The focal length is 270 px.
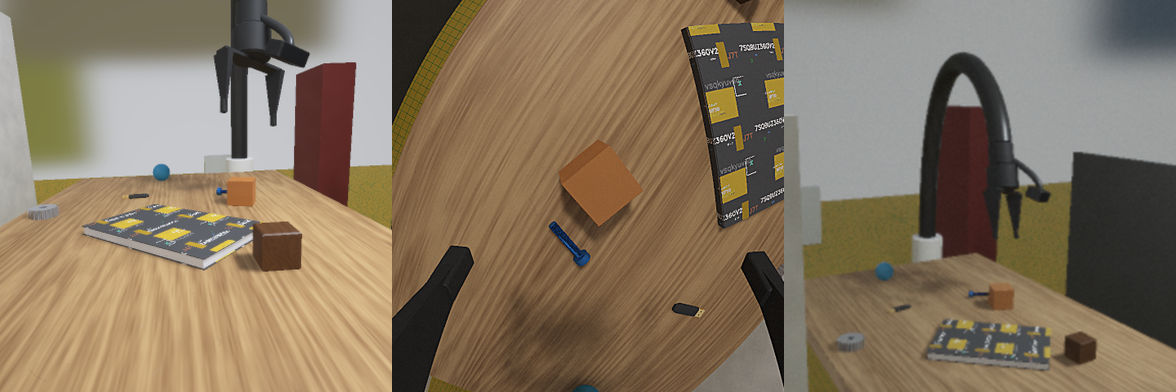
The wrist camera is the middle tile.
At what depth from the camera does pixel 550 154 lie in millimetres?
222

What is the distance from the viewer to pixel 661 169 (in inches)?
9.49

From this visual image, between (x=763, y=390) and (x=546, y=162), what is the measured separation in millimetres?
576

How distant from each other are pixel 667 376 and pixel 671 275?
8.28 inches

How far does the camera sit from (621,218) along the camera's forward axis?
9.81 inches

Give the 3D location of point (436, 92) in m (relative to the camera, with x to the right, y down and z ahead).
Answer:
(-0.126, -0.085, 0.190)

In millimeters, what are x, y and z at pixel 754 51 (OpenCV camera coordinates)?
(163, -143, 207)

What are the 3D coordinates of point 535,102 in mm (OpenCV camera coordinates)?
(-43, -75, 207)

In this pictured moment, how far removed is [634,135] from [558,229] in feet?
0.34

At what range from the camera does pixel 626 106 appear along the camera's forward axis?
219mm

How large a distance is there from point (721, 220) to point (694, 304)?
0.12 meters

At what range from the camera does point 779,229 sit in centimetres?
29.4

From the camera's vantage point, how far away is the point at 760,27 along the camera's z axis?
0.20 metres

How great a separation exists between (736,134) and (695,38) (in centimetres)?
9.8

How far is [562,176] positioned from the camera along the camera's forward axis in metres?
0.21

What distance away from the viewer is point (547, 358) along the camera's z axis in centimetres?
29.3

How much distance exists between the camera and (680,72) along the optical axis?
0.709 feet
